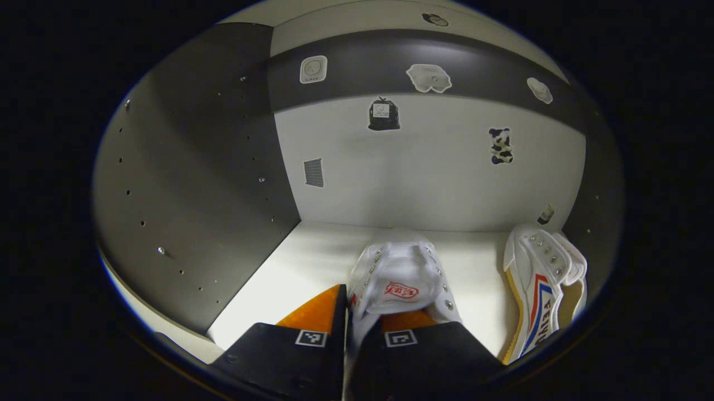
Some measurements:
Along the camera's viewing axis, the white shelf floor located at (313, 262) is 8.6 in out.
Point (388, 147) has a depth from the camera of 7.4 in.
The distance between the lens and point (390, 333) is 2.4 in.
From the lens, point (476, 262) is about 7.1 in away.
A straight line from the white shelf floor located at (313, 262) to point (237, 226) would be 4.3 in long.
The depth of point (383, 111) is 6.5 in.
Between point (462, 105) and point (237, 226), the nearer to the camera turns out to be point (462, 105).
